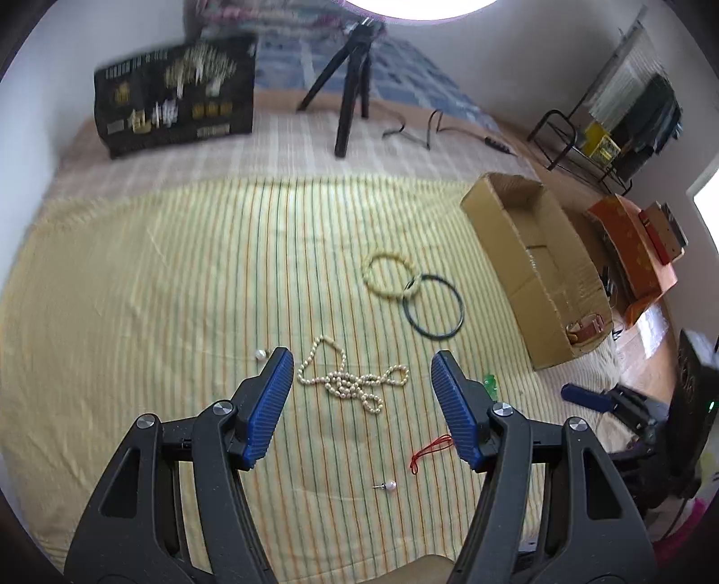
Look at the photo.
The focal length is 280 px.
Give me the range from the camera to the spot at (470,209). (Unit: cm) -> ~34.6 centimetres.
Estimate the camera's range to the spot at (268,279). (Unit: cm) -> ~24.2 centimetres.
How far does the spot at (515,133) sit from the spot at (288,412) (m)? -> ~2.178 metres.
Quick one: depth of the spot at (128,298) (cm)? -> ~18.9 centimetres.
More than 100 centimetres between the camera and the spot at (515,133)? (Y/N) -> Y.
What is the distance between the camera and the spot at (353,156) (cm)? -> ~35.9 centimetres.
